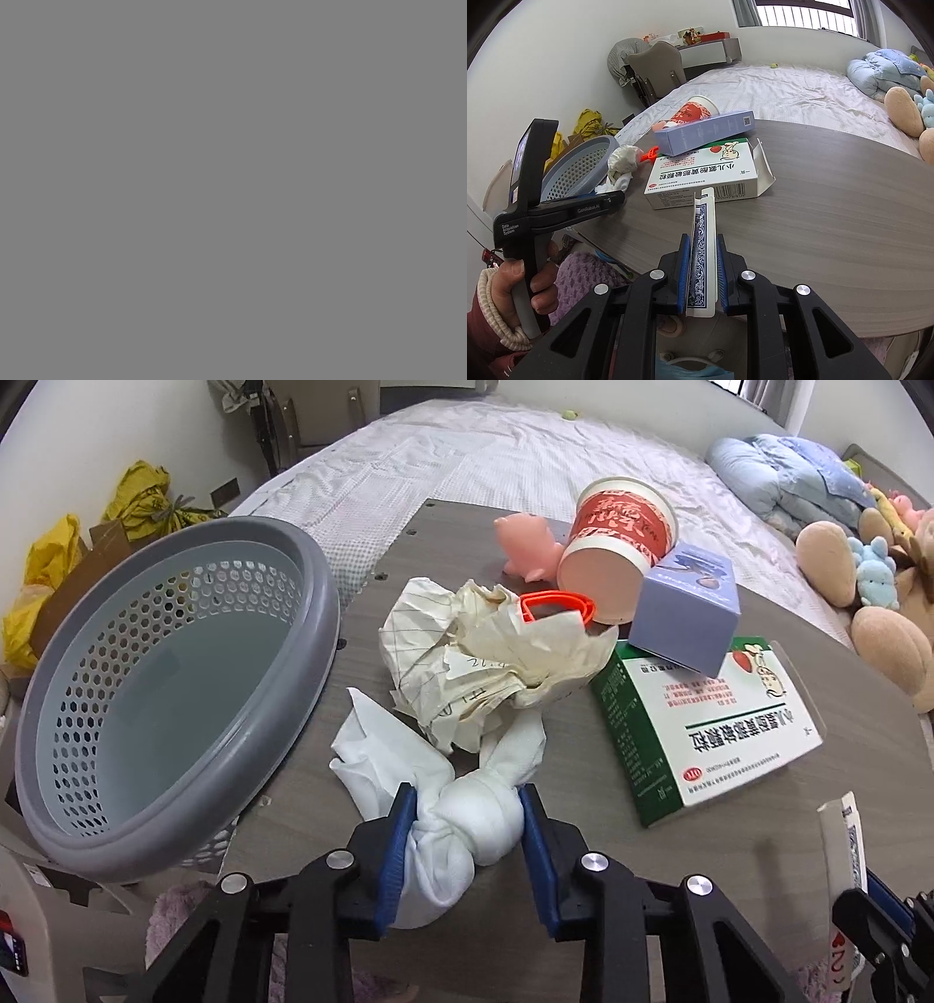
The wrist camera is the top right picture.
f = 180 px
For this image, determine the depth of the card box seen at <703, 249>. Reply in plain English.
It's 10.8 cm away.
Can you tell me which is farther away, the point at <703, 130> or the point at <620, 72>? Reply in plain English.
It's the point at <620, 72>.
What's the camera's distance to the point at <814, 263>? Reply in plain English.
It's roughly 13.0 cm from the lens.
